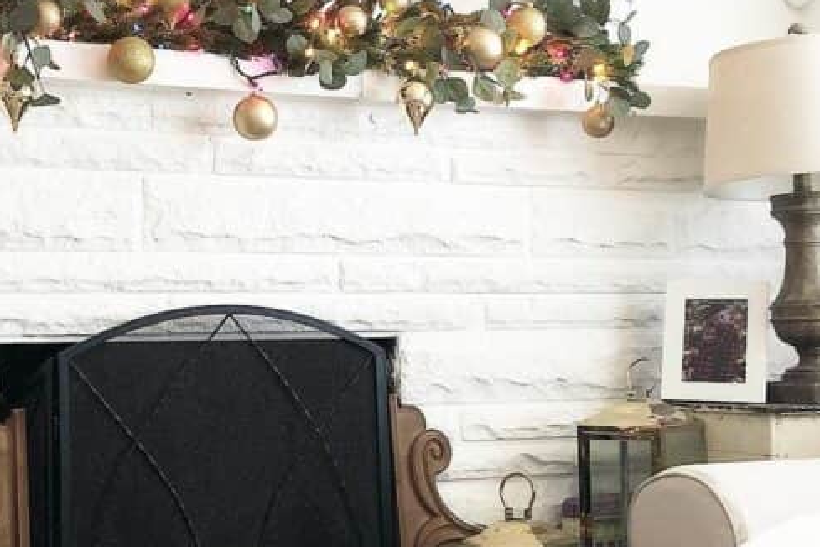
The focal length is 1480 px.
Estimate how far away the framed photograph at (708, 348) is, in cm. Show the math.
Edges: (714, 278), (714, 402)
Actual size ≈ 22.2 cm
Apparent size = 402 - 278 = 124 px
Depth = focal length * actual size / apparent size = 1480 * 22.2 / 124 = 265.0 cm
